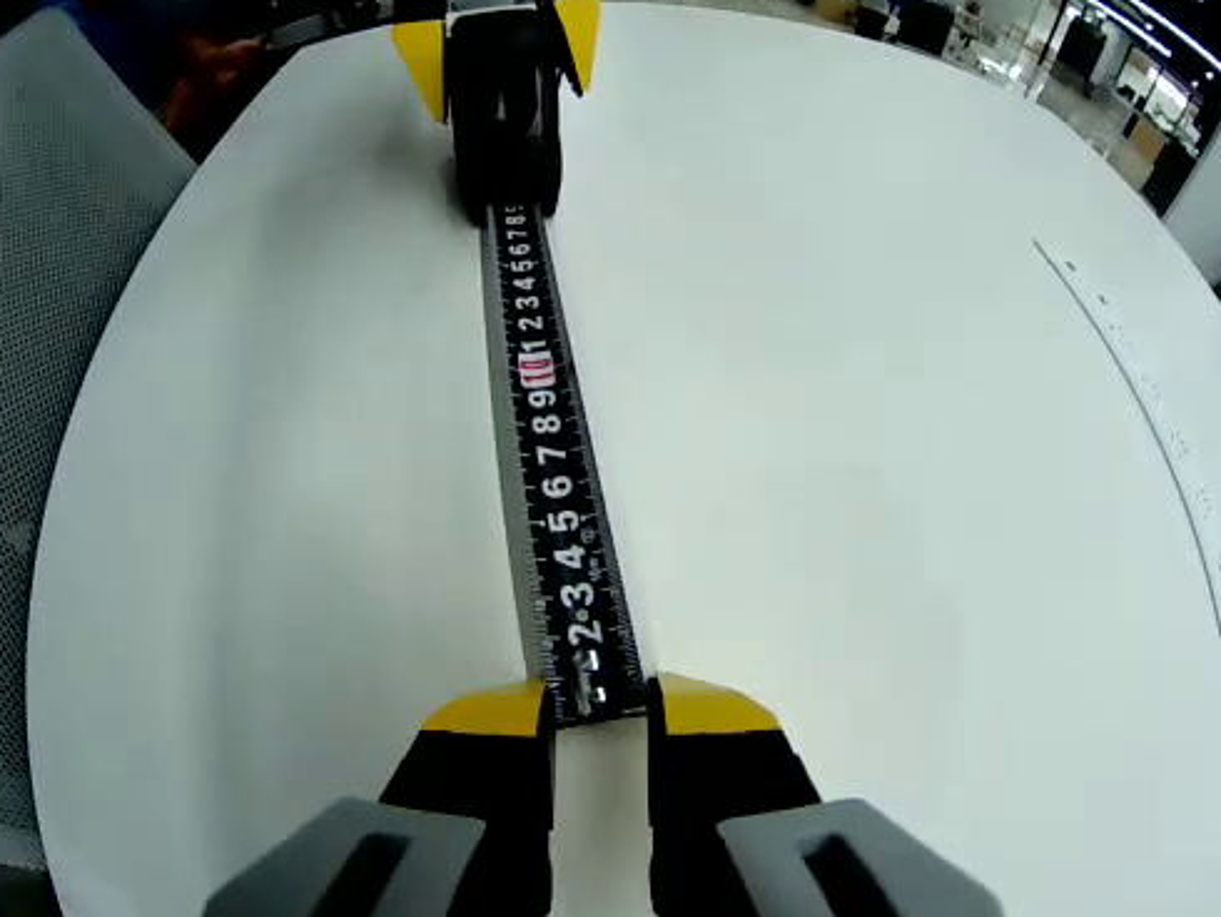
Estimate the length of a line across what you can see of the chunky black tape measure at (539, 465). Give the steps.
Real size ~ 2.3 cm
Opposite edges: (510, 472), (591, 455)
Apparent size = sqrt((591 - 510)**2 + (472 - 455)**2) = 83 px
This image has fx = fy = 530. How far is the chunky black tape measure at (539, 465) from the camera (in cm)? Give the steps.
Depth = focal length * real size / apparent size = 530 * 2.3 / 83 = 14.7 cm
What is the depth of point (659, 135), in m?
0.267
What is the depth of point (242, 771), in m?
0.106
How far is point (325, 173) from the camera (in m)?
0.247
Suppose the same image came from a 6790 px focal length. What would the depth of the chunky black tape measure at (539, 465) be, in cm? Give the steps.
Depth = focal length * real size / apparent size = 6790 * 2.3 / 83 = 188.2 cm
